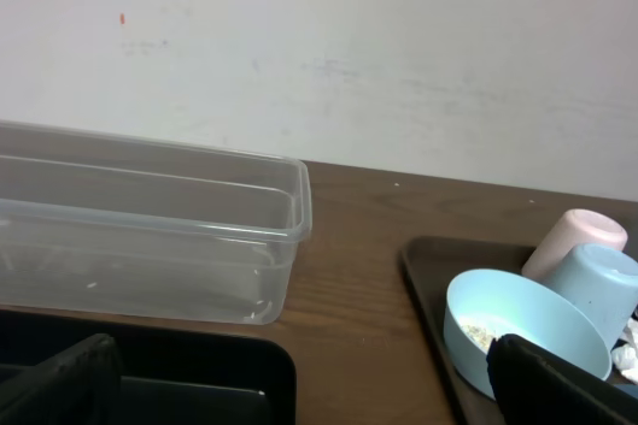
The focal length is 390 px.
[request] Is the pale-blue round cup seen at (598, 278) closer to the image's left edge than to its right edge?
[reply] No.
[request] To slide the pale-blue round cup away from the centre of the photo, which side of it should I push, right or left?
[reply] Left.
